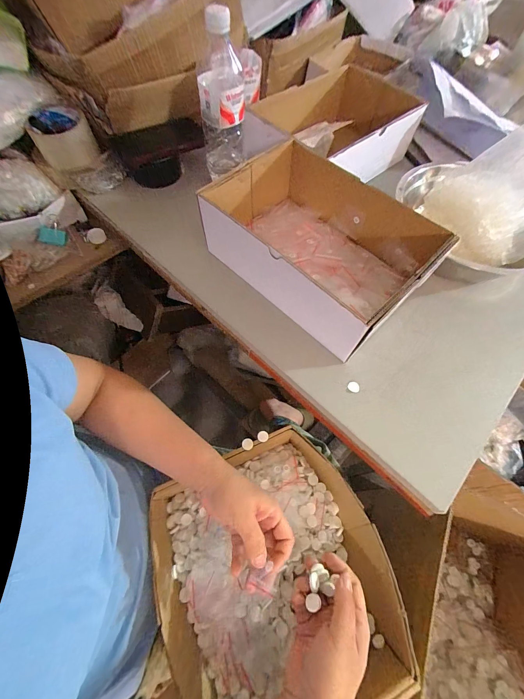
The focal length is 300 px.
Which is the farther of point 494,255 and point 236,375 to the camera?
point 236,375

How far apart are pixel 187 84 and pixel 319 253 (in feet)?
1.23

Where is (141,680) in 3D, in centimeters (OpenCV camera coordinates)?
(-14.6, 40.3, 35.9)

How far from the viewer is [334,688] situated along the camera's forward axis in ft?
0.82

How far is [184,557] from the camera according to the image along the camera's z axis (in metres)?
0.39

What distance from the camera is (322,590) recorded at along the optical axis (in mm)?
324

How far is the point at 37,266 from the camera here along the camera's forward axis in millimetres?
525

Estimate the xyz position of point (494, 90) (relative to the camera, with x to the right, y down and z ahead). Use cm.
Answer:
(55.4, -61.7, 70.2)

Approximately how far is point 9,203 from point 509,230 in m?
0.80

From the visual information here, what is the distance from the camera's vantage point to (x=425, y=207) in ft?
1.61

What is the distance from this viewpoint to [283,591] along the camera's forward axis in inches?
15.11

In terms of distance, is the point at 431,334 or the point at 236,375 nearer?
the point at 431,334

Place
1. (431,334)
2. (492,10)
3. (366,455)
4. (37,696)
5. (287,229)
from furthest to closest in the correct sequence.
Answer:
1. (492,10)
2. (287,229)
3. (431,334)
4. (366,455)
5. (37,696)

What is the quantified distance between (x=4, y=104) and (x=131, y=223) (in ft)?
0.76

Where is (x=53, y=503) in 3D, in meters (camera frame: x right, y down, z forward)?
(-0.179, 0.132, 0.253)

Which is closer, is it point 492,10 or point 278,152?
point 278,152

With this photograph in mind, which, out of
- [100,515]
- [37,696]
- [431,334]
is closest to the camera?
[37,696]

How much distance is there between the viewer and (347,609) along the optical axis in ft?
0.96

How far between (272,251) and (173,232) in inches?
13.92

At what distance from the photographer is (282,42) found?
623mm

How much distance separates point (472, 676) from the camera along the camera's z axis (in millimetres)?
455

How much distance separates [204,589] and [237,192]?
1.763ft

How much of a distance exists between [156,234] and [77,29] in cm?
30.1
